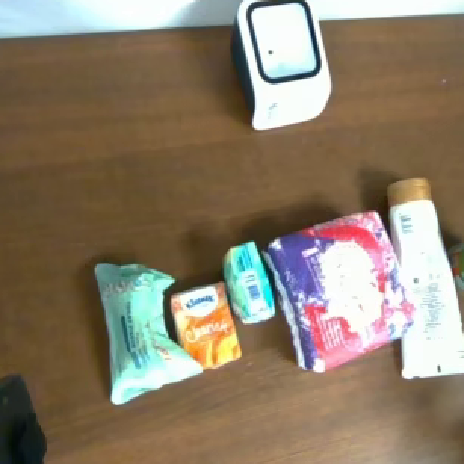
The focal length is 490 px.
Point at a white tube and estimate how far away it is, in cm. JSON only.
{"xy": [437, 355], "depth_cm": 52.0}
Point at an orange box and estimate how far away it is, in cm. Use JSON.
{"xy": [198, 306], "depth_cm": 47.5}
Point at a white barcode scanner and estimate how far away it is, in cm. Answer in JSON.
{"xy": [275, 34], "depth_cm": 51.0}
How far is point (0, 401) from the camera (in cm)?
8.5
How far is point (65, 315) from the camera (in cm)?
46.7
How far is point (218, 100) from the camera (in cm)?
56.3
